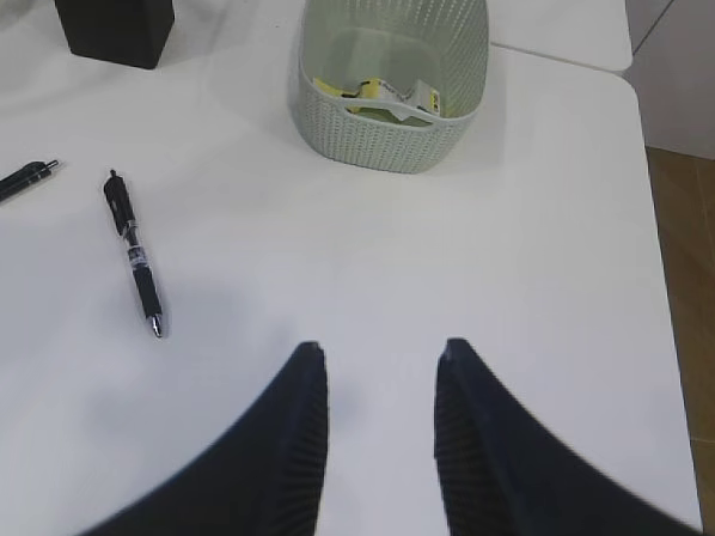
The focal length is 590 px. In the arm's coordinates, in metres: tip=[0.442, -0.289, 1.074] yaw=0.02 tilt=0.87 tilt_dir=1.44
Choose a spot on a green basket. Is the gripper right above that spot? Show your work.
Green basket: pixel (389, 138)
Going straight down, the gripper lands at: (294, 460)
Error right in the picture ≈ 0.062 m
Error up in the picture ≈ 0.235 m
Picture right, in the arm's axes = (cos(yaw), sin(yaw)) = (cos(0.02), sin(0.02)) = (1.000, 0.020)
Picture up, in the arm's axes = (-sin(yaw), cos(yaw)) = (-0.020, 1.000)
Move = error right × picture right + error up × picture up = 0.062 × (1.000, 0.020) + 0.235 × (-0.020, 1.000) = (0.057, 0.236) m
Target = tip + move = (0.442, -0.289) + (0.057, 0.236) = (0.499, -0.053) m
Length of the move = √(0.057² + 0.236²) = 0.243 m
Lined up (within 0.02 m)? 0.243 ≥ 0.02, so no
